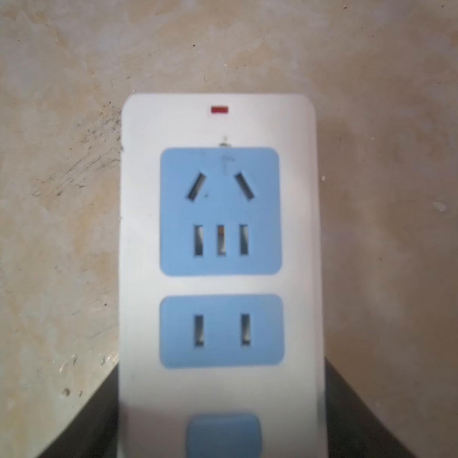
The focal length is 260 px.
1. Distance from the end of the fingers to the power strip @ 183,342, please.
roughly 0.036 metres
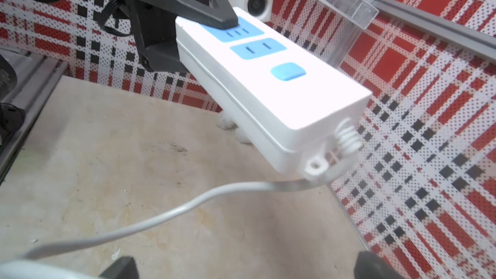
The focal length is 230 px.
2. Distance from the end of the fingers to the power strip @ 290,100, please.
roughly 0.073 metres
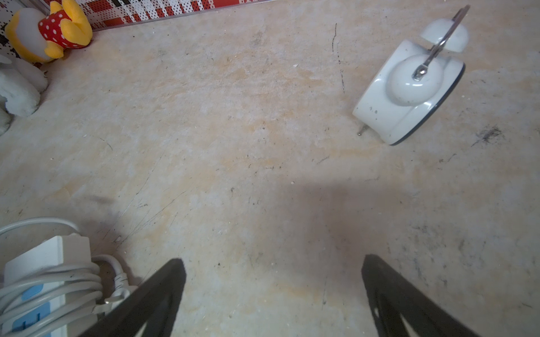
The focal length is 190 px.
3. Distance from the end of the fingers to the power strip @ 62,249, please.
roughly 0.233 metres
